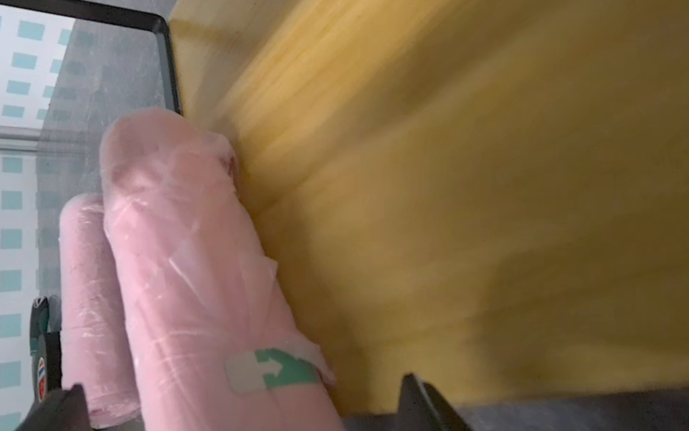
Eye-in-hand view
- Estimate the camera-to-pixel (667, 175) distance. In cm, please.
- ~9.4 centimeters.
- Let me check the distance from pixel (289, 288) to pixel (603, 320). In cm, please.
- ~9.3 centimeters.
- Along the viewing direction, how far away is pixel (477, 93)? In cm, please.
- ~11.6 centimeters.
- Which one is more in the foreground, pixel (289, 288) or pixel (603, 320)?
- Pixel (603, 320).
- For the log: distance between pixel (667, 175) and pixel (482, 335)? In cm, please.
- ~4.6 centimeters.
